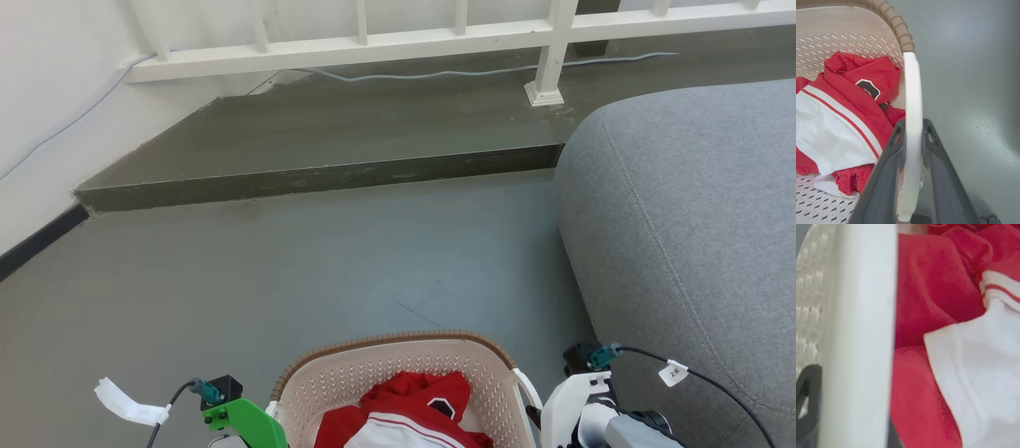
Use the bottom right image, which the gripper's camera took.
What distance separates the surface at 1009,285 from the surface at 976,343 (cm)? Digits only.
3.2
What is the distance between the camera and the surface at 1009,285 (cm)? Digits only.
17.2
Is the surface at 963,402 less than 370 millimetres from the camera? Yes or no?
yes
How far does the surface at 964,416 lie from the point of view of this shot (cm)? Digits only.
16.6
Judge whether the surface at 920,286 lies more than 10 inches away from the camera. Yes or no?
no
